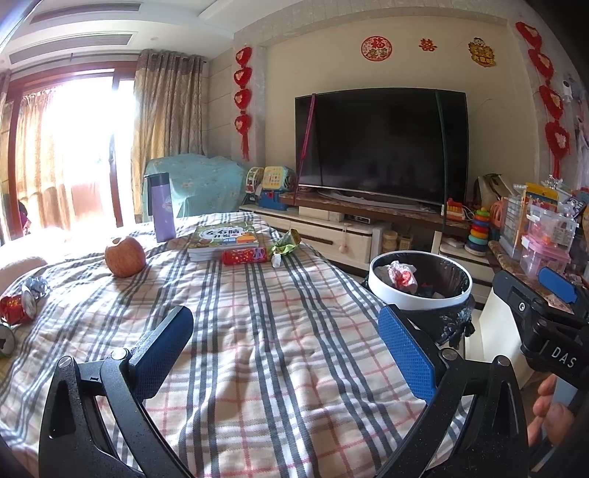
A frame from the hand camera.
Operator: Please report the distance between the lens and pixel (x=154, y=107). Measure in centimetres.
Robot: I'd say 185.8 cm.
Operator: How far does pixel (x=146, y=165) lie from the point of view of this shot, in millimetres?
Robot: The depth is 2010 mm.
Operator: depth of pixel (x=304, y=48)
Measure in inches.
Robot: 56.5 in, roughly.
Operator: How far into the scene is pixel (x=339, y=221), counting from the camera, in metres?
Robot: It's about 1.408 m away.
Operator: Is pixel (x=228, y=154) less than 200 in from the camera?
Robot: yes
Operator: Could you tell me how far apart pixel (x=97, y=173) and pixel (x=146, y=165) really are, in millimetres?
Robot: My estimate is 1146 mm.
